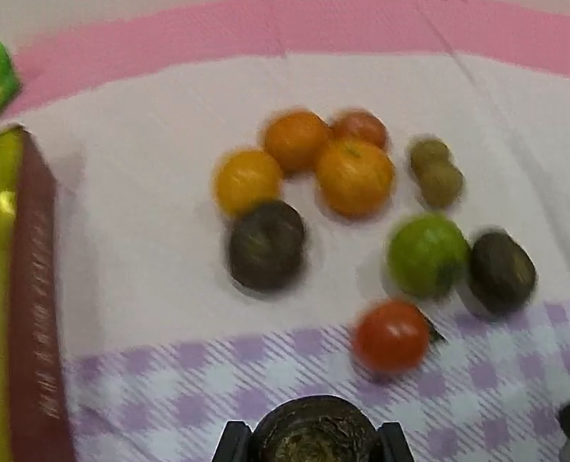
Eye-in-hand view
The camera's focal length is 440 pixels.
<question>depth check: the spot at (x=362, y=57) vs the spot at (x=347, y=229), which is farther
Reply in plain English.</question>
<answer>Of the spot at (x=362, y=57) and the spot at (x=347, y=229), the camera is farther from the spot at (x=362, y=57).</answer>
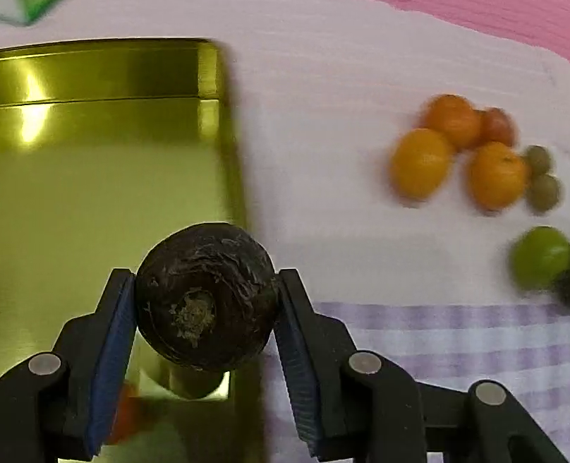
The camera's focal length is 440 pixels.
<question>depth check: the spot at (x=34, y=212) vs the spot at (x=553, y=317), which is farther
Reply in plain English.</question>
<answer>Of the spot at (x=34, y=212) and the spot at (x=553, y=317), the camera is farther from the spot at (x=553, y=317).</answer>
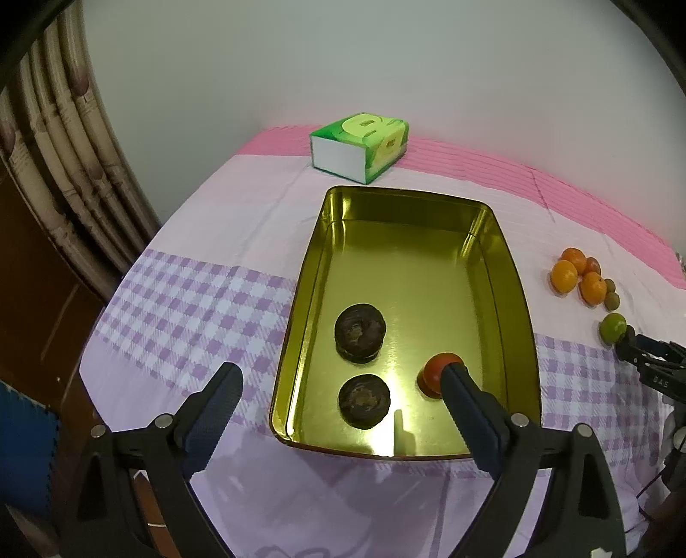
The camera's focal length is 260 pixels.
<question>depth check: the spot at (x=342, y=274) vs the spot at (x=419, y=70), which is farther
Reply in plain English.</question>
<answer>Of the spot at (x=342, y=274) and the spot at (x=419, y=70), the camera is farther from the spot at (x=419, y=70).</answer>
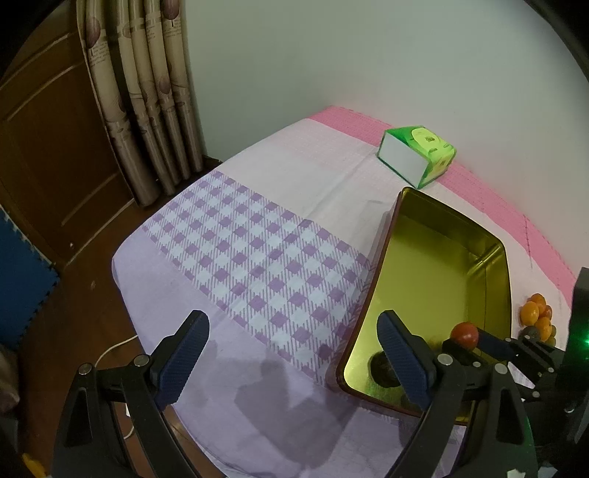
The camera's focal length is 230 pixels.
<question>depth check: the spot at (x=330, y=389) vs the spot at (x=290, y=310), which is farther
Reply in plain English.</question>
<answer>Of the spot at (x=330, y=389) and the spot at (x=290, y=310), the camera is farther from the spot at (x=290, y=310).</answer>
